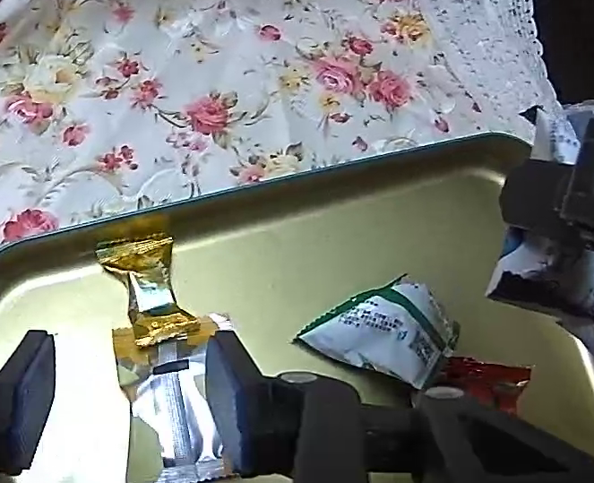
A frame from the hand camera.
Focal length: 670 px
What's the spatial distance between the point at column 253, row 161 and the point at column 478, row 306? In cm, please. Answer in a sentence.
Measured point to point, the point at column 253, row 161 and the point at column 478, row 306 are 13.8 centimetres apart.
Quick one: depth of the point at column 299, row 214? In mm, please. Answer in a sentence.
In camera coordinates, the point at column 299, row 214 has a depth of 326 millimetres.
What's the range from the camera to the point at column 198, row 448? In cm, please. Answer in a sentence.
The camera is separated from the point at column 198, row 448 by 25.9 centimetres.
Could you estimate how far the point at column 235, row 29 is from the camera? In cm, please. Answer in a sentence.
The point at column 235, row 29 appears at a camera distance of 36.7 centimetres.
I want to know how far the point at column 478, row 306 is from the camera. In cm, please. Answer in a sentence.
The distance between the lens and the point at column 478, row 306 is 33.7 centimetres.
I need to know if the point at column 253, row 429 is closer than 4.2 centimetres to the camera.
no
